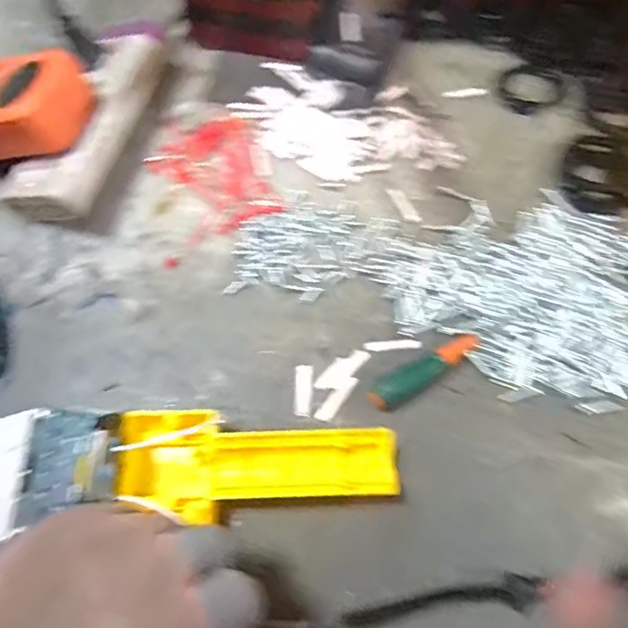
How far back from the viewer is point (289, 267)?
1.065ft

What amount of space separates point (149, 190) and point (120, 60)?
9.7 centimetres

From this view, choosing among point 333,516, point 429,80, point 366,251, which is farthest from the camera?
point 429,80

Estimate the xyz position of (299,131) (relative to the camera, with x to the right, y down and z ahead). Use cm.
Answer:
(-1.1, -14.3, 36.9)

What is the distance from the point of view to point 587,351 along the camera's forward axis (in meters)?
0.30

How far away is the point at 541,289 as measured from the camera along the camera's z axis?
31.1 centimetres

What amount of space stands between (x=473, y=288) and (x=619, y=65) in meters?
0.26

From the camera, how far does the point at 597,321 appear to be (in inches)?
11.99

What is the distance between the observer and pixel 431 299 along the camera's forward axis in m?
0.32

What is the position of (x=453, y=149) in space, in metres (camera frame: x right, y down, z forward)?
(0.108, -0.127, 0.366)

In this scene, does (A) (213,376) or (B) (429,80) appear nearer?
(A) (213,376)

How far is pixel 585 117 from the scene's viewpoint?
372mm

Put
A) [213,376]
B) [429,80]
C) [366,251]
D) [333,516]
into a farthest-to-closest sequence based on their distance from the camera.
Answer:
[429,80] → [366,251] → [213,376] → [333,516]

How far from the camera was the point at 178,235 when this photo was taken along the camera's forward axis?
33.7 centimetres

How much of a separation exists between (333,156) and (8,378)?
26.8 centimetres

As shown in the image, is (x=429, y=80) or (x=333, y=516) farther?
(x=429, y=80)

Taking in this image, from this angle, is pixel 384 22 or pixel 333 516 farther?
pixel 384 22

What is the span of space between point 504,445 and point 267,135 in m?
0.28

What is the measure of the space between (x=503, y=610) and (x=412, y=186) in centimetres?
27.0

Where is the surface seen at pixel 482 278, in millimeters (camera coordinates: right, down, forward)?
(113, -24, 318)

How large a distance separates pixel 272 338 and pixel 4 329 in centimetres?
17.1

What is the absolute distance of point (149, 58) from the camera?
13.99 inches

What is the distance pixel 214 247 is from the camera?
33.2cm
